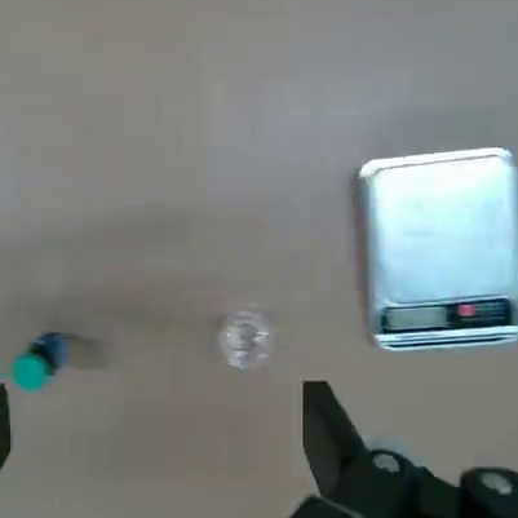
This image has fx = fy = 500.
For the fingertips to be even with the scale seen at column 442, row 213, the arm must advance 34.8 centimetres.
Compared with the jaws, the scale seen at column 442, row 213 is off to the right.
